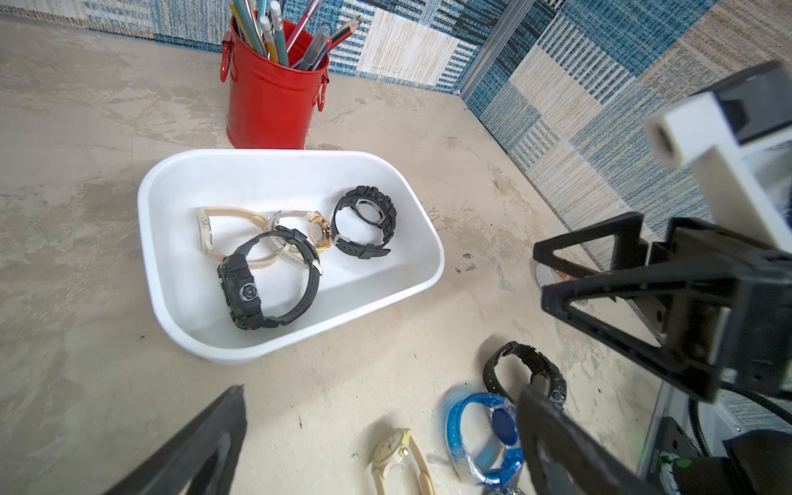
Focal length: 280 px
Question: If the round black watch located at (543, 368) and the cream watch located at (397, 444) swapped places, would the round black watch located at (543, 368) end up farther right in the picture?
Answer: No

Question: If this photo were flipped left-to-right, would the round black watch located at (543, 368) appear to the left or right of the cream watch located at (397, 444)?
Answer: Left

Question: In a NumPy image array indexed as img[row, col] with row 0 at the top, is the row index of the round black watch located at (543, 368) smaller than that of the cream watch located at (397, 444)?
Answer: Yes

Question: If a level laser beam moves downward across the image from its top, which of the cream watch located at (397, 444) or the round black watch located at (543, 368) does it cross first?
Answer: The round black watch

